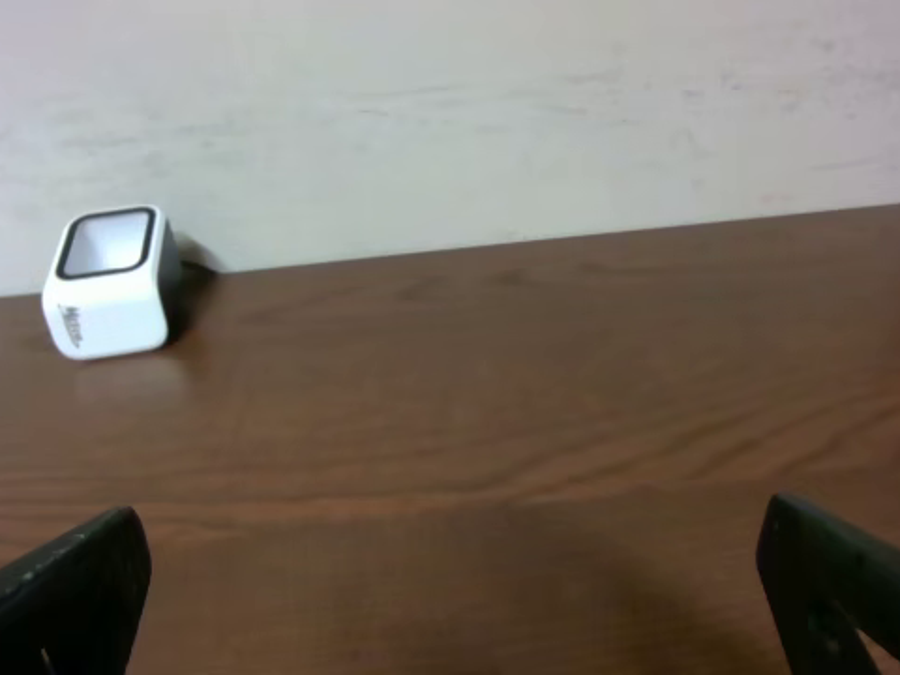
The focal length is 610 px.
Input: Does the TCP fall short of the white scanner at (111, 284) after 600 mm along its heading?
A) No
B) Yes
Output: A)
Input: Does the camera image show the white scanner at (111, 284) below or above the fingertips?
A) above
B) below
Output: A)
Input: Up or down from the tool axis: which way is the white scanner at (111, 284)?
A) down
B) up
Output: A)
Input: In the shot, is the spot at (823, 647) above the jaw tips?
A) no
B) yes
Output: A)
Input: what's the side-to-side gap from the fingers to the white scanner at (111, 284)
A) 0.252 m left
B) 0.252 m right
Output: A)
